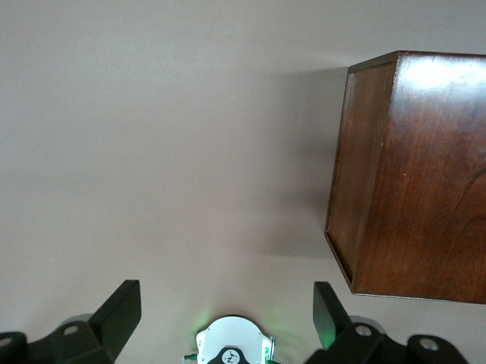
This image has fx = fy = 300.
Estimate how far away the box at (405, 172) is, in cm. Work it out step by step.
True size ≈ 34.7 cm
Edges: (405, 51), (405, 296)
Apparent size = 296 - 51 = 245 px
Depth = focal length * true size / apparent size = 300 * 34.7 / 245 = 42.5 cm
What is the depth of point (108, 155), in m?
0.622
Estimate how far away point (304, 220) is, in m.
0.641
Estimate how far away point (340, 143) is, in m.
0.578
